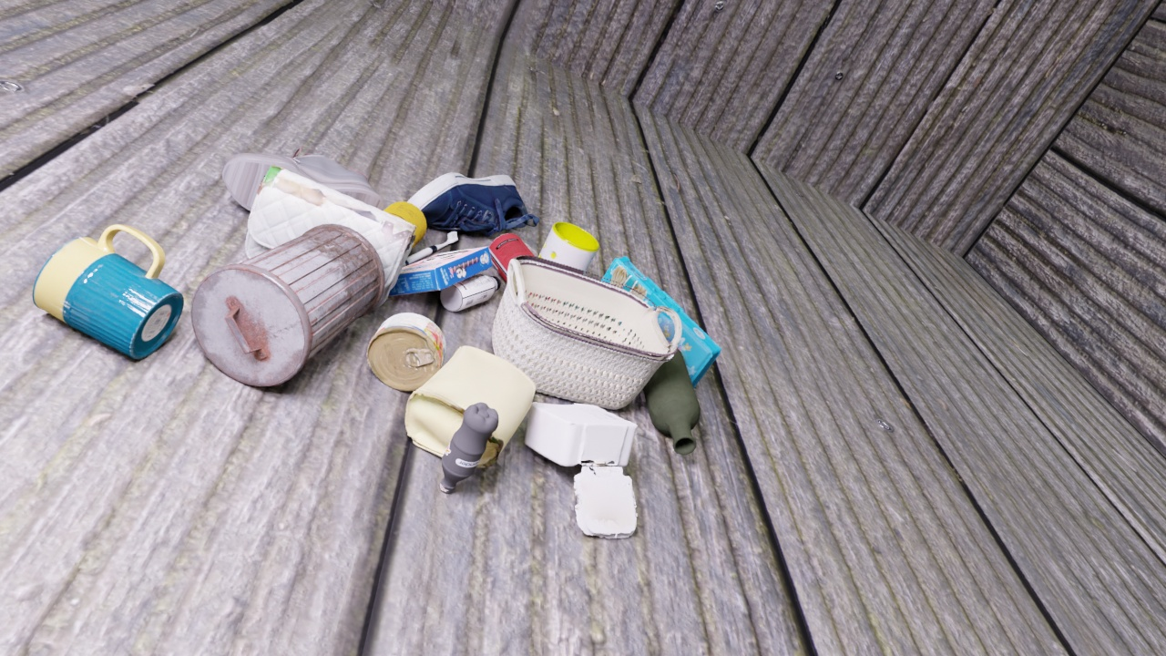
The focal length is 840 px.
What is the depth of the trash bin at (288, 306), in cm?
92.1
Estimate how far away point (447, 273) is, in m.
1.169
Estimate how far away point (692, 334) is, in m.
1.302
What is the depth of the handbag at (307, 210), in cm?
105.4
